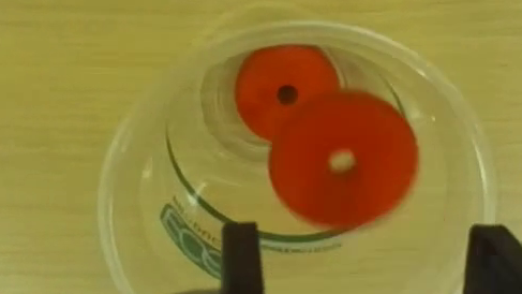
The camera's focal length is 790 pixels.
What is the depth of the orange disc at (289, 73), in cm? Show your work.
Real span ≈ 3.4 cm
Opposite edges: (239, 114), (320, 50)
Span in pixels = √((320 - 239)² + (114 - 50)²) = 103 px
Depth = focal length × real span / span in pixels = 790 × 3.4 / 103 = 26.1 cm
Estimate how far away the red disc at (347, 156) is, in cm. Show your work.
Real span ≈ 4.2 cm
Opposite edges: (292, 212), (395, 109)
Span in pixels = √((395 - 292)² + (212 - 109)²) = 146 px
Depth = focal length × real span / span in pixels = 790 × 4.2 / 146 = 22.7 cm
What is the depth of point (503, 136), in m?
0.295
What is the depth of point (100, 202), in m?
0.300
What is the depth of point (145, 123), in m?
0.290
